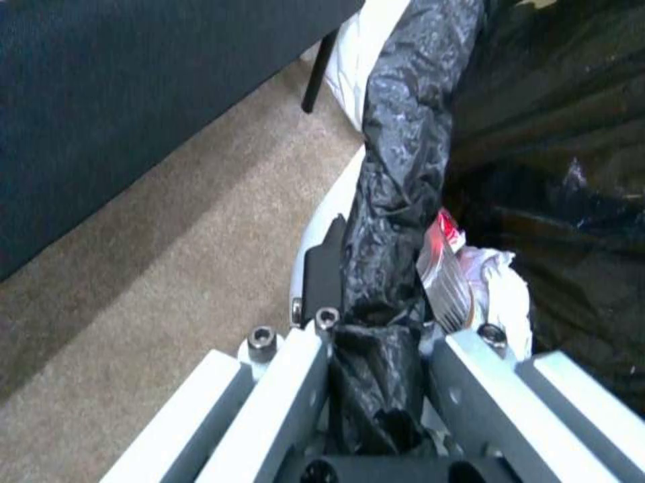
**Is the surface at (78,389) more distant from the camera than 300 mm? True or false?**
true

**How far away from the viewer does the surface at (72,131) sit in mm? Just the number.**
220

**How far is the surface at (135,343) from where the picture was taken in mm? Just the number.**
427

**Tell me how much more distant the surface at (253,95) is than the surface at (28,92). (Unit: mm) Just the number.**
480

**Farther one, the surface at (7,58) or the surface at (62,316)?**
surface at (62,316)

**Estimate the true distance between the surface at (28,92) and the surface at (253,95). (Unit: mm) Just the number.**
507

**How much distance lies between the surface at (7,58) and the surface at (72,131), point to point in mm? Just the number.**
55

